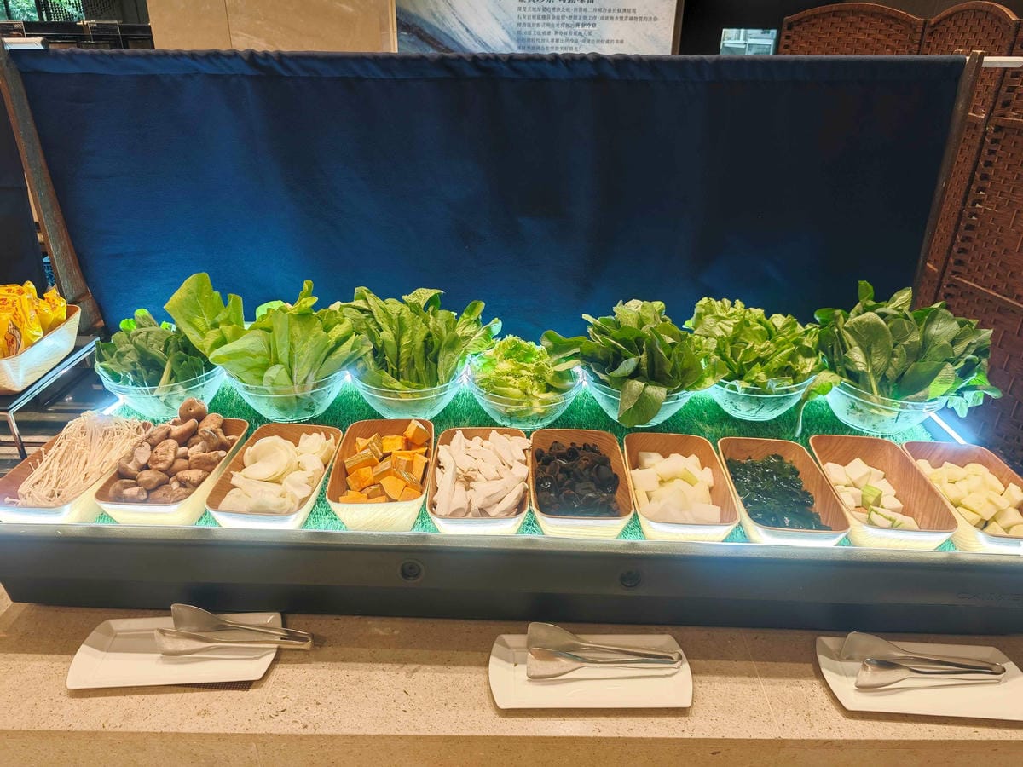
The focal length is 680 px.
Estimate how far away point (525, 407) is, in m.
1.307
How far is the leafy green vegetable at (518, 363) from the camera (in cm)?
133.3
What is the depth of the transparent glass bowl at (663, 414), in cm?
137.1
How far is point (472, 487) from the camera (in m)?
1.067
